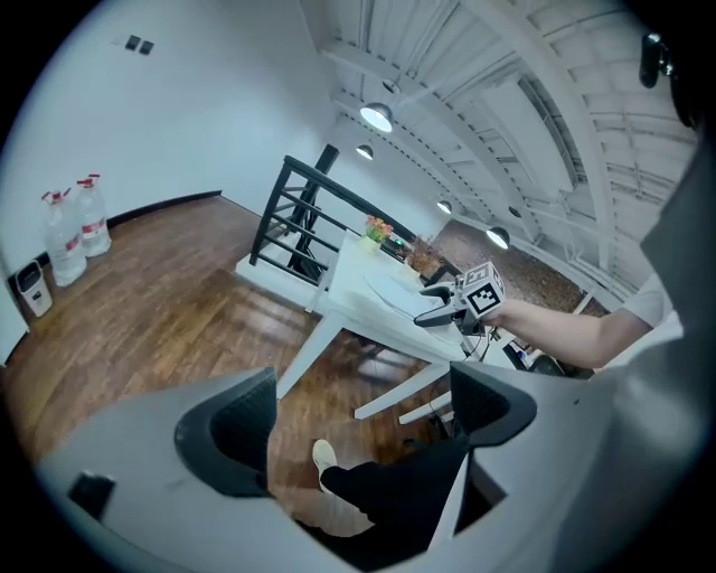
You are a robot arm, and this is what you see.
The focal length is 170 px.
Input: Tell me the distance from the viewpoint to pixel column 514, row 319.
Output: About 280 mm.
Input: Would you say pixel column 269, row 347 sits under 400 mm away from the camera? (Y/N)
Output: N.
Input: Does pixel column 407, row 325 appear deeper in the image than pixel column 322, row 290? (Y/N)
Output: N.
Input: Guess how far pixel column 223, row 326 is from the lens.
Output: About 912 mm.
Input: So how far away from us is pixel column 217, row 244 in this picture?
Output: About 1457 mm.
